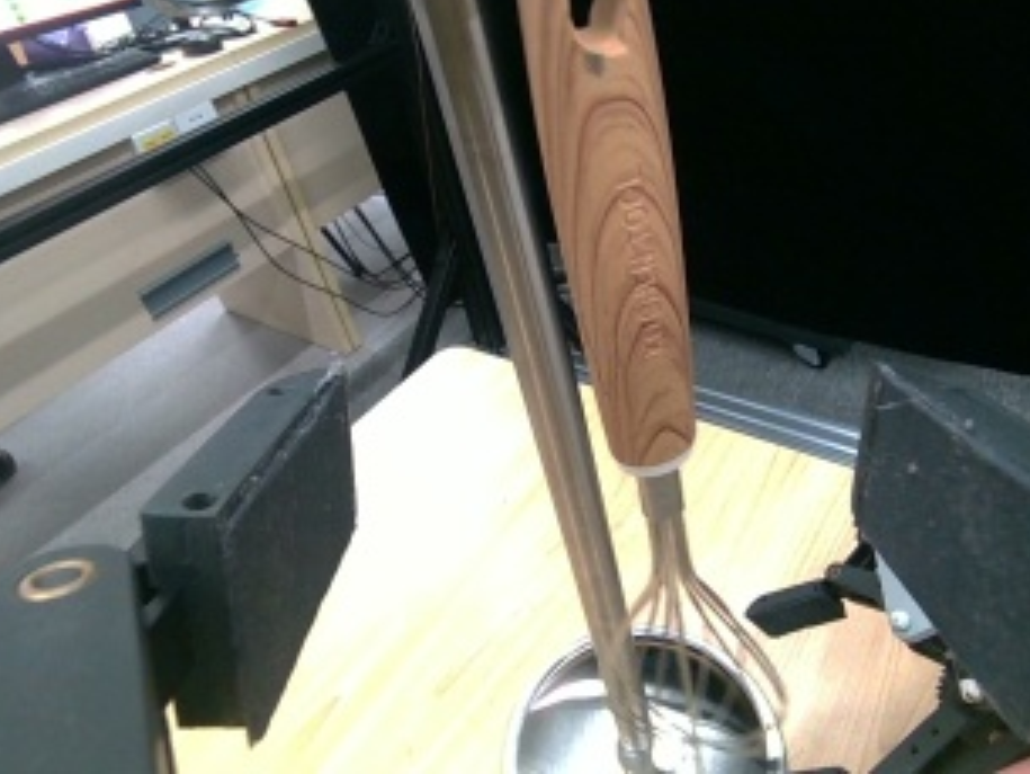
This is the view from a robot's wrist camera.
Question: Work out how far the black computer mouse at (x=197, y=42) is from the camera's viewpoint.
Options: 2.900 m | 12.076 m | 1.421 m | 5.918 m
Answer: 1.421 m

